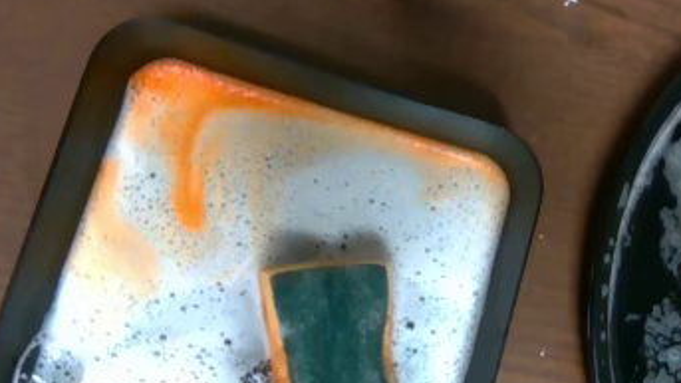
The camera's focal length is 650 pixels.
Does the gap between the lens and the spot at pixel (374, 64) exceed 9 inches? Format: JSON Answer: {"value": true}
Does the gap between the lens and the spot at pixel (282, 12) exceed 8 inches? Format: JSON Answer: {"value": true}
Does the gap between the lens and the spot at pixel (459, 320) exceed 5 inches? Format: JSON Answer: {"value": true}
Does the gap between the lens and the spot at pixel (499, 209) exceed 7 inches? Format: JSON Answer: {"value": true}
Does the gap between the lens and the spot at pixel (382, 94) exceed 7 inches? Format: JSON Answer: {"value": true}
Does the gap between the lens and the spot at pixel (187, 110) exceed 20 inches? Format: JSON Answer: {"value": false}
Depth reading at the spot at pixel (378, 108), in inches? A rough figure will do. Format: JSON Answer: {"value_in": 11}
